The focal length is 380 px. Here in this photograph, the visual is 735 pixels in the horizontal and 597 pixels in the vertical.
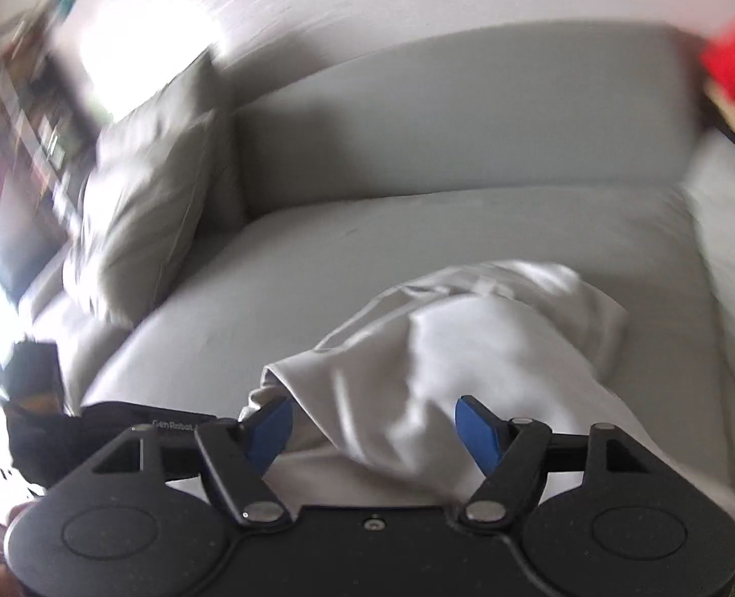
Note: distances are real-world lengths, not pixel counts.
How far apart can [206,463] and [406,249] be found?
1.461ft

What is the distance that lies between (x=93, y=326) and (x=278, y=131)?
1.988ft

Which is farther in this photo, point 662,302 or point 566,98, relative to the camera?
point 566,98

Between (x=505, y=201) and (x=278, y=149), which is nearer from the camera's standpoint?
(x=505, y=201)

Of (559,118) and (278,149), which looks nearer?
(559,118)

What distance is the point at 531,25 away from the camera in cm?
44.8

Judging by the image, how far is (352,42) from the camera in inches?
27.36

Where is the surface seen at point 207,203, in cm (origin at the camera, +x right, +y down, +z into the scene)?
(-38.2, -23.0, 82.9)

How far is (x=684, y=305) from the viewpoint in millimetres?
269

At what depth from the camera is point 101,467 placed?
66 mm

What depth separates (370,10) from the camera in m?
0.625

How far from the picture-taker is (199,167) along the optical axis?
2.387 feet

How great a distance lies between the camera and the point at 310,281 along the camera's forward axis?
20.74 inches

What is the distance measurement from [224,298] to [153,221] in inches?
11.54

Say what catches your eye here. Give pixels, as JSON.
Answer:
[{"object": "garment", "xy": [471, 359]}]

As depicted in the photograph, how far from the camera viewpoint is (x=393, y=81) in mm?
602

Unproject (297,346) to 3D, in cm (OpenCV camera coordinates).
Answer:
(-8.1, 5.5, 42.8)

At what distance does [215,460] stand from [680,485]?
0.103 meters
